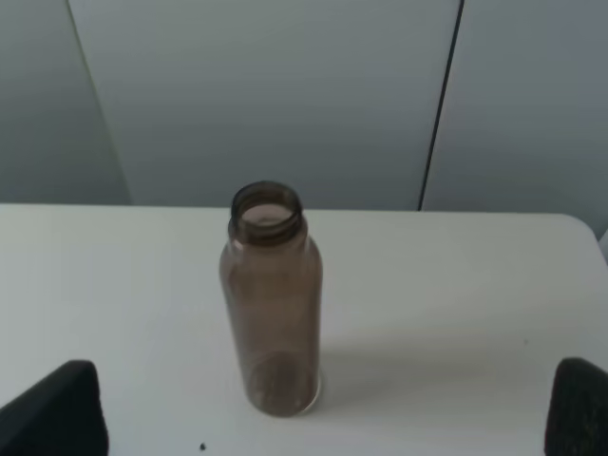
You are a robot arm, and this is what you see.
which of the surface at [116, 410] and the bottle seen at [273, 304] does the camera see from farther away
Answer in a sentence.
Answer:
The surface at [116, 410] is further away.
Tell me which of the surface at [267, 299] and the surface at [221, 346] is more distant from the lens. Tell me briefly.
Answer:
the surface at [221, 346]
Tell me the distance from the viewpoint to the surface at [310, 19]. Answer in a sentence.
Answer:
I'd estimate 58.7 cm.
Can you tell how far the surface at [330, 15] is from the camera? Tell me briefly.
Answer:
About 58.2 cm.
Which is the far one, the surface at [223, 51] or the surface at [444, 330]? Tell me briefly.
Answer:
The surface at [223, 51].
